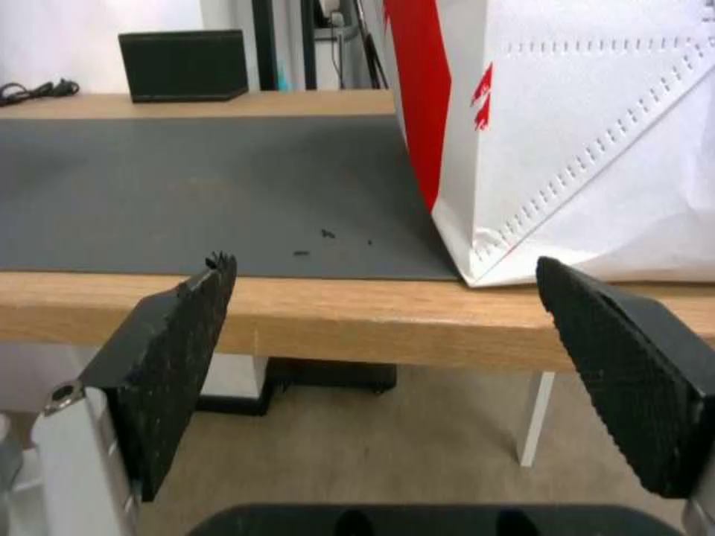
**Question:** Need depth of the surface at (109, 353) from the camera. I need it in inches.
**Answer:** 3.2 inches

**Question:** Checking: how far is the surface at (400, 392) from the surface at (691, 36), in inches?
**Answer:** 44.8 inches

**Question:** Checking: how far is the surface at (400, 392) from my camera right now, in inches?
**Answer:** 48.2 inches

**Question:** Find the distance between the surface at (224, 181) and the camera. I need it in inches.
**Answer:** 14.3 inches

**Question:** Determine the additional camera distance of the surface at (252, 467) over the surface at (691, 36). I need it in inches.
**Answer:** 34.5 inches

